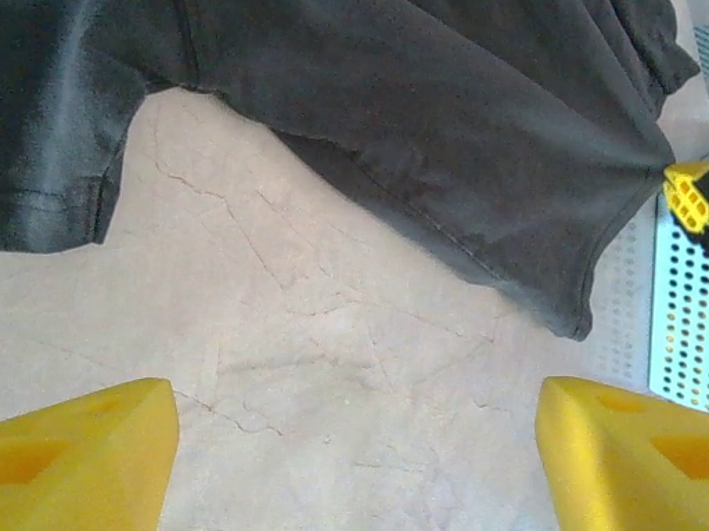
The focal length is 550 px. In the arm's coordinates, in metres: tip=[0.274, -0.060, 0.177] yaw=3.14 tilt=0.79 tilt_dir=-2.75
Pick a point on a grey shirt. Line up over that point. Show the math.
Grey shirt: pixel (374, 47)
Where the gripper would land: (70, 241)
Gap right in the image ≈ 0.141 m
Gap up in the image ≈ 0.078 m
Image right, in the arm's axes = (cos(yaw), sin(yaw)) = (cos(3.14), sin(3.14)) = (-1.000, 0.002)
Image up, in the arm's axes = (-sin(yaw), cos(yaw)) = (-0.002, -1.000)
Move = gap right × image right + gap up × image up = 0.141 × (-1.000, 0.002) + 0.078 × (-0.002, -1.000) = (-0.141, -0.078) m
New position = tip + move = (0.274, -0.060) + (-0.141, -0.078) = (0.133, -0.138) m
Distance to move = √((-0.141)² + (-0.078)²) = 0.161 m
Lined up already (within 0.02 m)? 0.161 ≥ 0.02, so no
